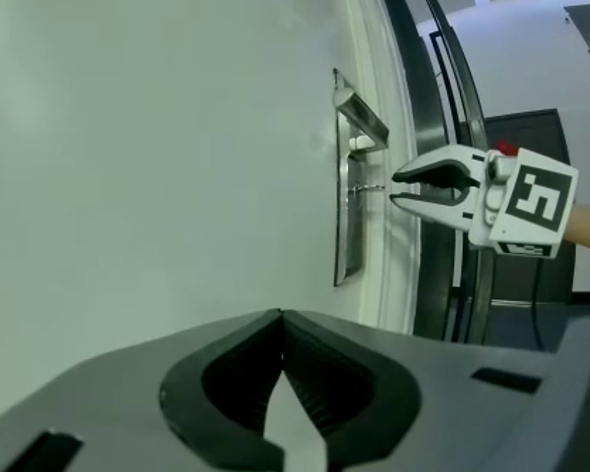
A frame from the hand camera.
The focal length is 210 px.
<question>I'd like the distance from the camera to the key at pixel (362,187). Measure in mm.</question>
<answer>approximately 315 millimetres</answer>
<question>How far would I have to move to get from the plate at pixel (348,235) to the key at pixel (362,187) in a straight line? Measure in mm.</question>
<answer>approximately 83 millimetres</answer>
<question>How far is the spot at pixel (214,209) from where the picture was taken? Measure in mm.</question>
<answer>approximately 163 millimetres</answer>
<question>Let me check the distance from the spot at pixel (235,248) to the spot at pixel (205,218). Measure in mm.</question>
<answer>approximately 37 millimetres</answer>
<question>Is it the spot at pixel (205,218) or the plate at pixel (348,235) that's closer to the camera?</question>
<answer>the spot at pixel (205,218)</answer>
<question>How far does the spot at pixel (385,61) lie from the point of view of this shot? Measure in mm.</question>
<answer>approximately 338 millimetres</answer>
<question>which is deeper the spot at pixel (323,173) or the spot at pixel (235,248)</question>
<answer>the spot at pixel (323,173)</answer>
